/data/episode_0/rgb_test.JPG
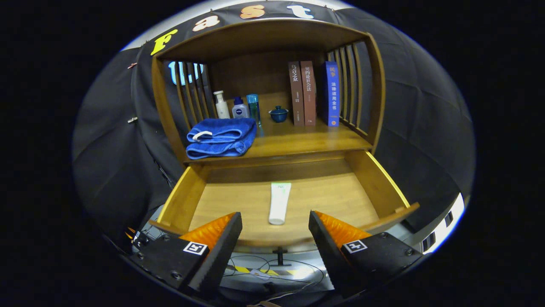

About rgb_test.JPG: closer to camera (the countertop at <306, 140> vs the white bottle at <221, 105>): the countertop
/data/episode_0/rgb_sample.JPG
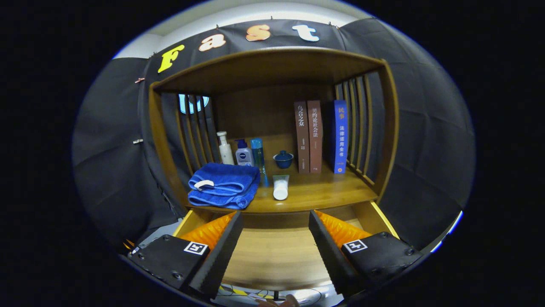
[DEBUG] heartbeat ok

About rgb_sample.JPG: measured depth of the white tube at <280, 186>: 35 centimeters
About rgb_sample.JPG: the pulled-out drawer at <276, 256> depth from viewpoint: 27 centimeters
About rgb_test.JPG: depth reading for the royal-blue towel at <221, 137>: 33 centimeters
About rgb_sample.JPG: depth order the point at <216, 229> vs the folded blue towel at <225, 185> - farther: the folded blue towel at <225, 185>
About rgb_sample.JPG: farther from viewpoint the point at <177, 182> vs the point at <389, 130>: the point at <177, 182>
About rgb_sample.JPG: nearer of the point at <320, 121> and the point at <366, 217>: the point at <366, 217>
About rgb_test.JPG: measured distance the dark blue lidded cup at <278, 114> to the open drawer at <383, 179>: 41 centimeters
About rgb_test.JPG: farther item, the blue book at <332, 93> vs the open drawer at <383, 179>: the blue book
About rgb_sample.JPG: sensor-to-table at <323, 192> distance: 35 centimeters
